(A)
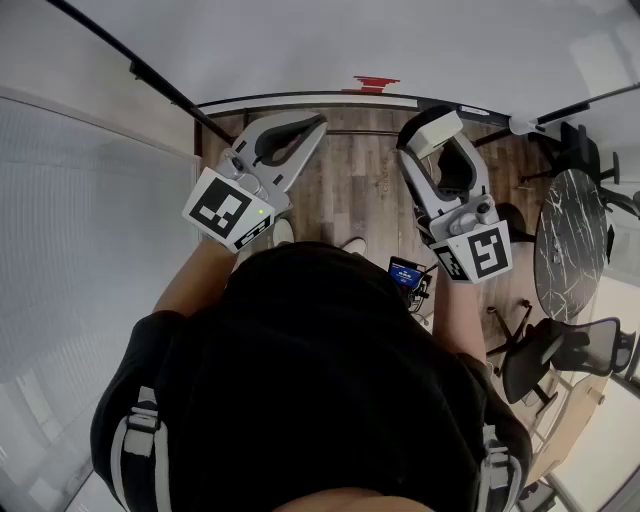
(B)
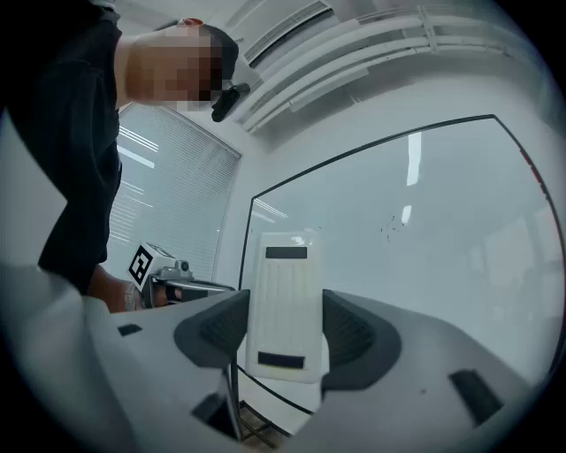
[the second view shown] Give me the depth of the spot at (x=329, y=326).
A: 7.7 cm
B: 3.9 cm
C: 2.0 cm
A: 7.7 cm
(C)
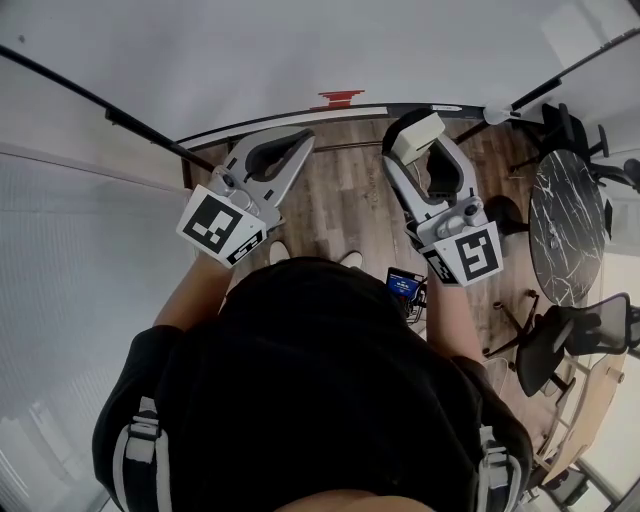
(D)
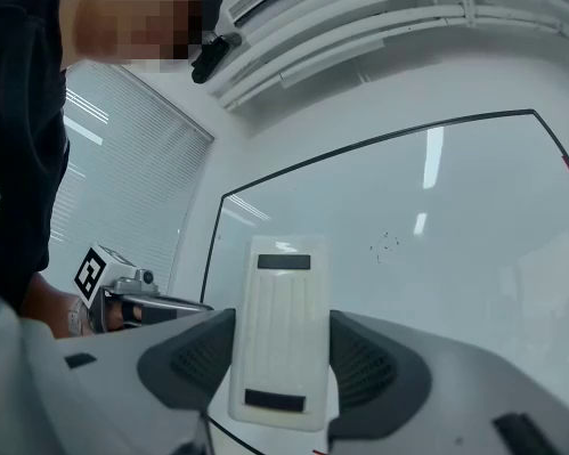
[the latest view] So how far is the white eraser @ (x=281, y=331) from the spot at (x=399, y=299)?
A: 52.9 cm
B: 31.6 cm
B: 31.6 cm
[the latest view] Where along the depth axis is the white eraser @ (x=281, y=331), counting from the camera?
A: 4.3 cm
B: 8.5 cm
B: 8.5 cm
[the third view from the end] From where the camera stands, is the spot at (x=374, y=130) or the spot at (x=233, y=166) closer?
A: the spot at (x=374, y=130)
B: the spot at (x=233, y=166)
A: the spot at (x=374, y=130)
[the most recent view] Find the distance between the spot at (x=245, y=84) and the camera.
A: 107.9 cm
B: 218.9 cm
A: 107.9 cm
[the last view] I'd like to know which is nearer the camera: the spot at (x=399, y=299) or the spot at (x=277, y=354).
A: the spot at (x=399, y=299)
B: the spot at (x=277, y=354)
B: the spot at (x=277, y=354)
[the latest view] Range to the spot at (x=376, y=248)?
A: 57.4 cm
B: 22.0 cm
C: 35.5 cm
C: 35.5 cm
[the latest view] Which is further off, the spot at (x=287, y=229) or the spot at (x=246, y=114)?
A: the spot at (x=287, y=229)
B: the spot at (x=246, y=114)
B: the spot at (x=246, y=114)
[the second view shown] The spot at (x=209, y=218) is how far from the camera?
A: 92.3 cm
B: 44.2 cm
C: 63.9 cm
A: 92.3 cm
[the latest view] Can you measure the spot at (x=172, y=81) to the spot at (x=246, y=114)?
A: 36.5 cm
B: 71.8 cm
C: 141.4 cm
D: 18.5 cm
B: 71.8 cm
